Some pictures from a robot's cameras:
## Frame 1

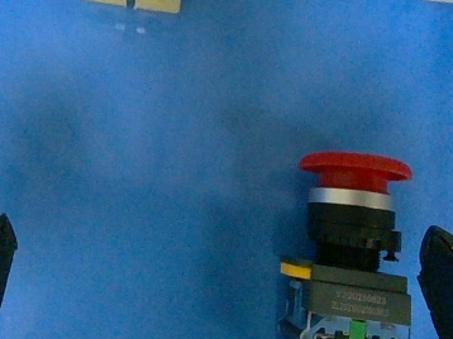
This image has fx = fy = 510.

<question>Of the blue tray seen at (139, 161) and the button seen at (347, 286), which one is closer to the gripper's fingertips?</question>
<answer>The button</answer>
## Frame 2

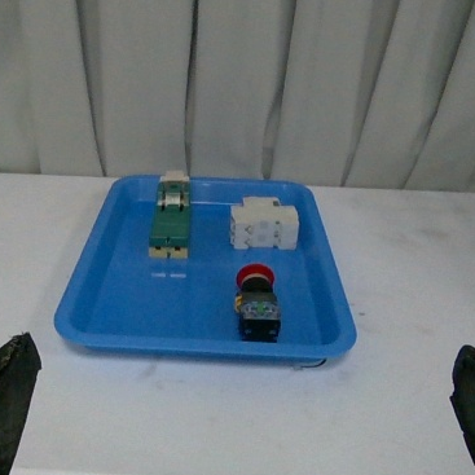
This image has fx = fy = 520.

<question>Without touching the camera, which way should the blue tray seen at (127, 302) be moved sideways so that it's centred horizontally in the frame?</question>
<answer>Right</answer>
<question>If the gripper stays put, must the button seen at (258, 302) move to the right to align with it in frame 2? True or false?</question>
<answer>False</answer>
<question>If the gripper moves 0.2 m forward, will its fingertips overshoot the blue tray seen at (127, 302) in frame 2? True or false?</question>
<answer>False</answer>
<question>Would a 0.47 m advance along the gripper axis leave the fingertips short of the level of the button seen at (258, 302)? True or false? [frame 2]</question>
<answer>False</answer>
